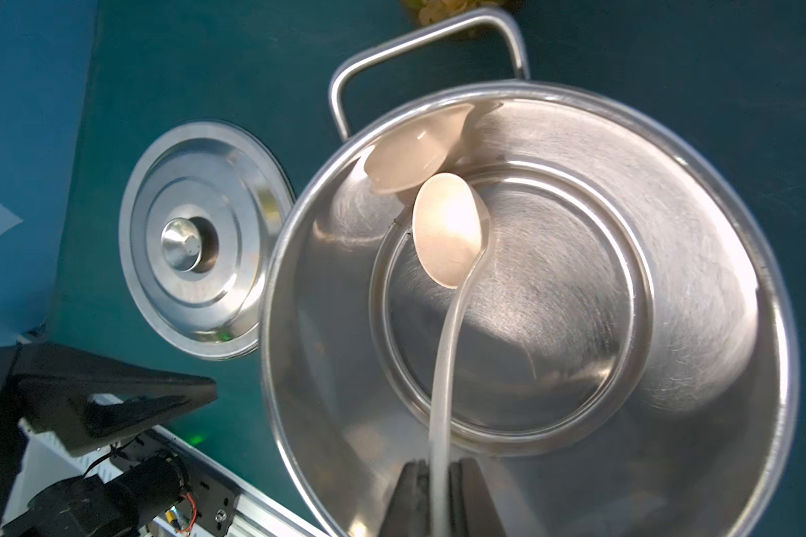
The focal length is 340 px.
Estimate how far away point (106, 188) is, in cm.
44.6
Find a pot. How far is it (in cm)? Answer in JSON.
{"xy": [725, 253], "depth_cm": 16.8}
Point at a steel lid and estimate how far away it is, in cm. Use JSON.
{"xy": [237, 174], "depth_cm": 37.8}
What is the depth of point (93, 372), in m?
0.168
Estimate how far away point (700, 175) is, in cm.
14.2
